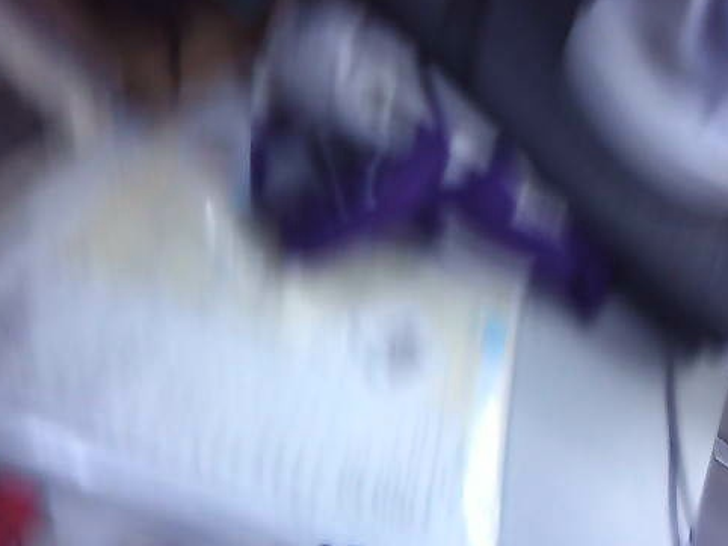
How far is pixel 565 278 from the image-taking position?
47.7cm

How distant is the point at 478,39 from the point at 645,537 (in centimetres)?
34.9

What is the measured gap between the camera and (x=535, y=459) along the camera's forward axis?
40.7cm

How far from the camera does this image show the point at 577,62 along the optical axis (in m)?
0.517

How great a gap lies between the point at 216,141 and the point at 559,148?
0.237 metres

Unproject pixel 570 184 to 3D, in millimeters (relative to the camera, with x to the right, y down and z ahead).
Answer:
(144, -62, 472)

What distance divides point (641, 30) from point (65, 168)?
1.259 feet

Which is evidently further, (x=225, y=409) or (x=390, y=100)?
(x=390, y=100)

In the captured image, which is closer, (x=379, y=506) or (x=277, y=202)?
(x=379, y=506)

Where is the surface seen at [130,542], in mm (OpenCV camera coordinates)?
(-105, 122, 318)

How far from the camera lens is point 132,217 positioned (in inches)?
15.93

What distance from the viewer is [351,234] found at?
1.360 ft

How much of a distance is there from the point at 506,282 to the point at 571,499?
0.497ft

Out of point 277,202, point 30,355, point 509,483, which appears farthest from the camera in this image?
point 277,202

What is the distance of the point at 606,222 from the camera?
47.1 cm

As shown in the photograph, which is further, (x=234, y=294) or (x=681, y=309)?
(x=681, y=309)

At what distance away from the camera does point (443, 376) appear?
1.356 ft

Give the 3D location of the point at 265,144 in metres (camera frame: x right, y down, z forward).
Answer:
(-0.066, -0.087, 0.467)

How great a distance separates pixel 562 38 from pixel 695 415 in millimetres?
309

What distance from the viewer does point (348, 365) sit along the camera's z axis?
0.395m

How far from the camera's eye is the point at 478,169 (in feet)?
1.503

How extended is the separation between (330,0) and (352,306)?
22.6cm

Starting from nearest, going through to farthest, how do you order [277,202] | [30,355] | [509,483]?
[30,355], [509,483], [277,202]
